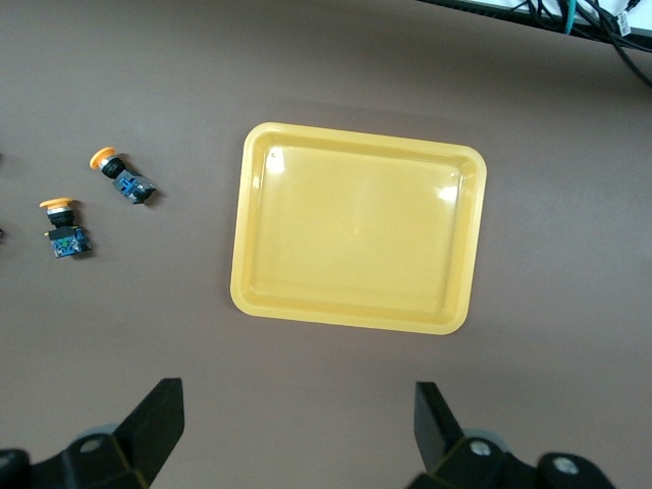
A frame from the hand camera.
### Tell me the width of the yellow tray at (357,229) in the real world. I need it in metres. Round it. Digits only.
0.34

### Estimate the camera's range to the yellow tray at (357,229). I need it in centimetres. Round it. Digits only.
57

